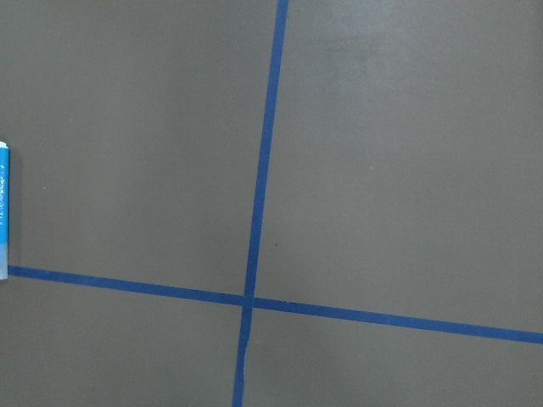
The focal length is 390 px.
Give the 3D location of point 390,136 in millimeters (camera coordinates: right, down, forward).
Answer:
(111, -61, 366)

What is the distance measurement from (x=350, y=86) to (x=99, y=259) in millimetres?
295

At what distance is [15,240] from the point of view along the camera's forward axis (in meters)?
0.39

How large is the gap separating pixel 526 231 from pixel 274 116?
256 mm

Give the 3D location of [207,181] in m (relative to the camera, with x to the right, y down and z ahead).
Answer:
(-0.062, -0.020, 0.378)

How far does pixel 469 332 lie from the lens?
0.36 meters

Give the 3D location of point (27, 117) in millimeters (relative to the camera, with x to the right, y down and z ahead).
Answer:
(-244, -85, 389)

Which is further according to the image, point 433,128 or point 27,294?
point 27,294

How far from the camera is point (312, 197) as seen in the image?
14.61 inches

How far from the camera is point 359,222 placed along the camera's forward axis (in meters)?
0.37

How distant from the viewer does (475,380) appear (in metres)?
0.36

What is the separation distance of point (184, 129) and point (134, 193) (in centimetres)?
8.0

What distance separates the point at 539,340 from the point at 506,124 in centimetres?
20.1

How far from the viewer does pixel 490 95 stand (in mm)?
360

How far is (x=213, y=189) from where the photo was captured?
377mm

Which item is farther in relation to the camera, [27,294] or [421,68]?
[27,294]

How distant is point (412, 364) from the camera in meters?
0.37

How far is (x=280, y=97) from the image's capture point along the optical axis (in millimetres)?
373

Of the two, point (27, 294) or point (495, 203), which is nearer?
point (495, 203)

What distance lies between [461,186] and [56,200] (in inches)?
15.37

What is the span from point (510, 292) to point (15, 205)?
1.586 ft
